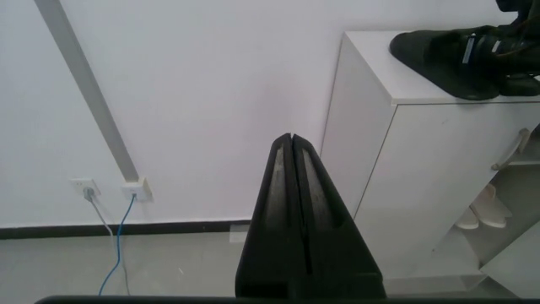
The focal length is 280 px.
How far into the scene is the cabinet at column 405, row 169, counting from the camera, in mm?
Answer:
412 mm
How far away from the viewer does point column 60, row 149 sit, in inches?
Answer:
25.9 in
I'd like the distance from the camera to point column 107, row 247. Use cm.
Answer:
87.3 cm
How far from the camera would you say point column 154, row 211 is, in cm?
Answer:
83.6 cm
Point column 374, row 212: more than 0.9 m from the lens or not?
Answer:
No
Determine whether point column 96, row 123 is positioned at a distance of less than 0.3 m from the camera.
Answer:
No
